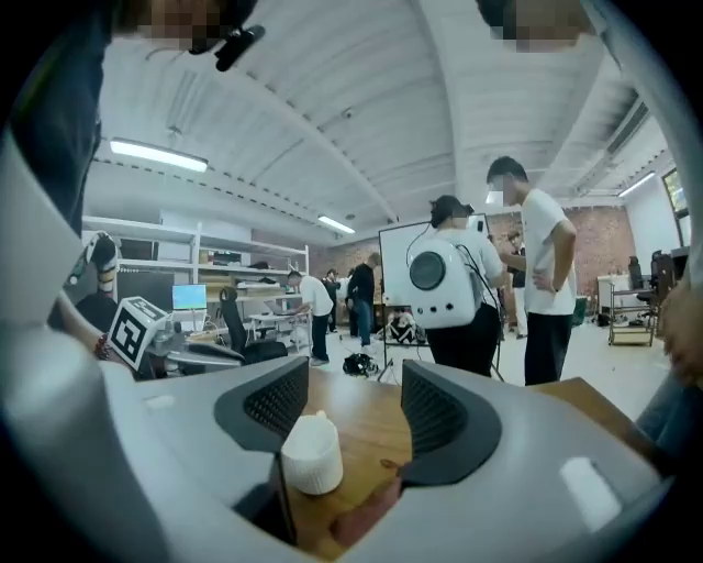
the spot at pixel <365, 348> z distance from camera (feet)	9.3
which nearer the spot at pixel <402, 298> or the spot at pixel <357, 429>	spot at pixel <357, 429>
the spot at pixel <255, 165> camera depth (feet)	6.5
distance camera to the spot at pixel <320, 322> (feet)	7.4
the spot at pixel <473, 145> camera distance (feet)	5.0
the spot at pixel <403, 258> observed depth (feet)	5.7
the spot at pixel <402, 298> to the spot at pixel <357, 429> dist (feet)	5.0
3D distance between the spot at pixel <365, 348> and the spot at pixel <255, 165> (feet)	11.4
